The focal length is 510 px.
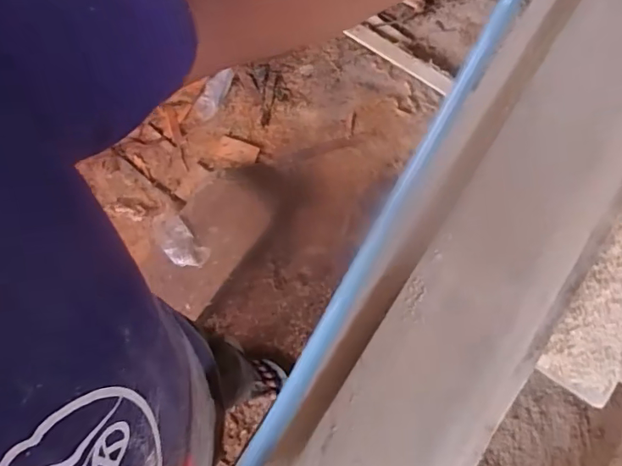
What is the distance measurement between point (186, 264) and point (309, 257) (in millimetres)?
332

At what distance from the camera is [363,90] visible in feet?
5.195

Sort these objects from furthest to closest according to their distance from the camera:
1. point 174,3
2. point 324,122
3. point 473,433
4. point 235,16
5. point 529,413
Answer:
point 324,122 → point 529,413 → point 473,433 → point 235,16 → point 174,3

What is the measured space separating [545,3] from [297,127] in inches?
39.99

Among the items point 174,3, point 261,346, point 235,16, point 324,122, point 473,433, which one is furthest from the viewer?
point 324,122

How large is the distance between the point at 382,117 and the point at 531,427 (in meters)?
0.970

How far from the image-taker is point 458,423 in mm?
485

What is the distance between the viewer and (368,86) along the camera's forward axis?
1586mm

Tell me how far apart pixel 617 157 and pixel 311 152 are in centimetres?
104.6

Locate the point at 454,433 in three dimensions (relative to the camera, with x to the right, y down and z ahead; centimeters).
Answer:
(13.7, 19.1, 48.2)

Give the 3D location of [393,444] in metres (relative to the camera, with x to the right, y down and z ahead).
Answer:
(0.079, 0.202, 0.482)

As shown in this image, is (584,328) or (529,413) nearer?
(584,328)

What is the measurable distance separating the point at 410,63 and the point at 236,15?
129.3 centimetres

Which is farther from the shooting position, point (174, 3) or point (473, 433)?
point (473, 433)

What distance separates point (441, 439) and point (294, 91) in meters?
1.289

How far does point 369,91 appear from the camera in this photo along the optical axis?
5.184ft

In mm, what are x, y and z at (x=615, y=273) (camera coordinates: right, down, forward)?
(370, 49, 614)

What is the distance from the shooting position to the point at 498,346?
50.6cm

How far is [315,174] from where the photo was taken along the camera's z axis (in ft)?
4.984

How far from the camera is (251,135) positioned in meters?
1.552

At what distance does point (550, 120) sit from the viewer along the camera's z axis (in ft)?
1.930

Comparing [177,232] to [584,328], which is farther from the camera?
[177,232]

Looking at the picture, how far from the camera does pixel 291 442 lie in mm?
496
